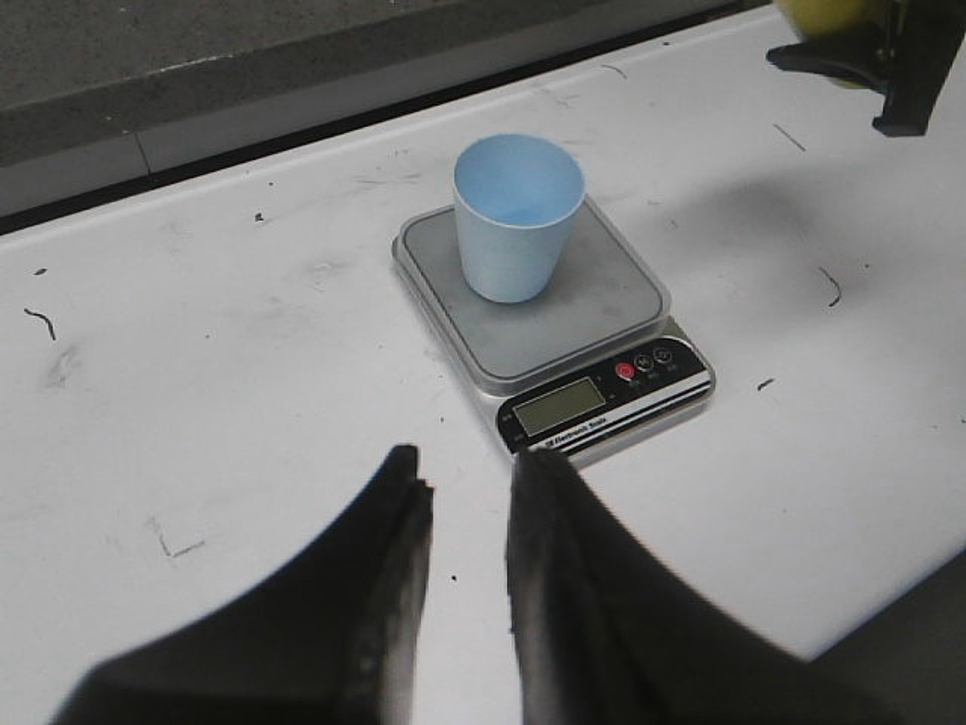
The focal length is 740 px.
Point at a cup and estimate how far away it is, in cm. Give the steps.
Location: (518, 185)
Edge pixels: (518, 135), (518, 301)
Size in the image = 301 - 135 = 166 px
Real size ≈ 9.8 cm
Depth = focal length × real size / size in the image = 740 × 9.8 / 166 = 43.7 cm
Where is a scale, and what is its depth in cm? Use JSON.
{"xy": [584, 369], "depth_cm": 45.3}
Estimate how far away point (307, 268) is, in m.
0.519
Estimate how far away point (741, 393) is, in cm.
47.9
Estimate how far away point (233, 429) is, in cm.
44.1
